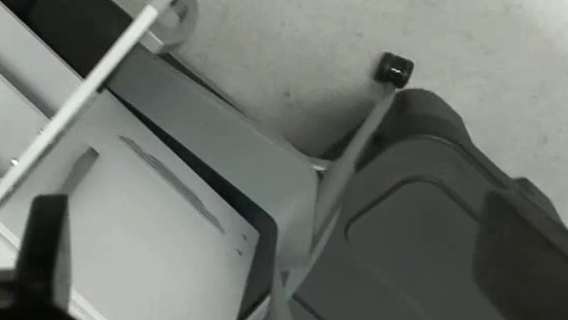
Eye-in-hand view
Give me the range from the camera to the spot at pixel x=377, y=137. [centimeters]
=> Approximately 112.8 centimeters.
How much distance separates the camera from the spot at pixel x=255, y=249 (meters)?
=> Approximately 0.896 meters.
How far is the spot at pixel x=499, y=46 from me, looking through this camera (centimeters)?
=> Approximately 131.1 centimeters.
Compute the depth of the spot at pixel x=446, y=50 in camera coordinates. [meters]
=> Approximately 1.324 meters.
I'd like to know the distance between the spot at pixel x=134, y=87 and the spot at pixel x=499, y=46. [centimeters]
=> Approximately 80.1 centimeters.
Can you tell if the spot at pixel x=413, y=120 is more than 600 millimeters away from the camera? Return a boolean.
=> True
